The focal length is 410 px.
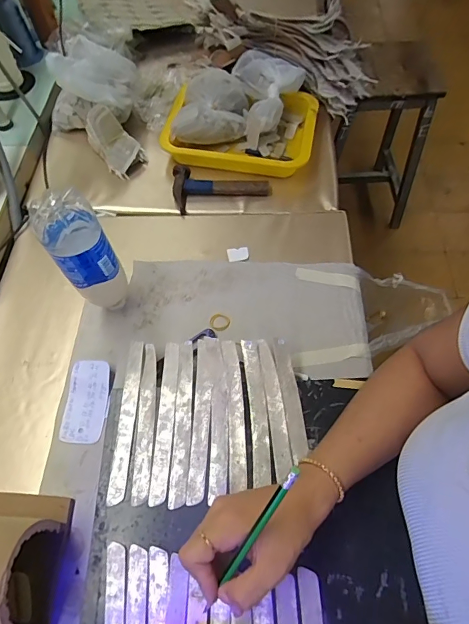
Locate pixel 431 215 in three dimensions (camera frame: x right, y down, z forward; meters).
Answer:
(0.757, -0.370, 1.621)

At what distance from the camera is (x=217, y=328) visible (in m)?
0.562

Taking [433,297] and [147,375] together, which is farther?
[433,297]

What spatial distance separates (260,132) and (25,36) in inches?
20.35

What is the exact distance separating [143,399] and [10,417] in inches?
7.40

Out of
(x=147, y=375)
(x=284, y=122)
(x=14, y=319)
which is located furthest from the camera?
(x=284, y=122)

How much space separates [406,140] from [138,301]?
1364mm

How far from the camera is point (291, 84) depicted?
2.379ft

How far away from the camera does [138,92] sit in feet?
2.549

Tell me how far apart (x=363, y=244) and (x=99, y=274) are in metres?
1.349

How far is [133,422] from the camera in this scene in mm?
452

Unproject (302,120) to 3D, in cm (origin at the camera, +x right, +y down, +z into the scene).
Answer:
(12.4, -35.0, 76.8)

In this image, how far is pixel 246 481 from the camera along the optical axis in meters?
0.421

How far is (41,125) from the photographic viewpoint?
2.436 ft

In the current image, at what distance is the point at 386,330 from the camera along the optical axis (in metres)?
0.772

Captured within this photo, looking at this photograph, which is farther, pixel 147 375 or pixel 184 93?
pixel 184 93

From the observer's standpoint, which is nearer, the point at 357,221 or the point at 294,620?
the point at 294,620

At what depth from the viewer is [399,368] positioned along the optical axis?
16.42 inches

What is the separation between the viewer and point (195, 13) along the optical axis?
0.728 metres

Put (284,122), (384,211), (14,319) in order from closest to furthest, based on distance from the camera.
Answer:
(14,319)
(284,122)
(384,211)

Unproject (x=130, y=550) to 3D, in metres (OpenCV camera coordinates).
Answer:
(-0.101, 0.233, 0.392)

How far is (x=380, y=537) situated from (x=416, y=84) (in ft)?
4.066

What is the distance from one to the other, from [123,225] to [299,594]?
54.4 centimetres
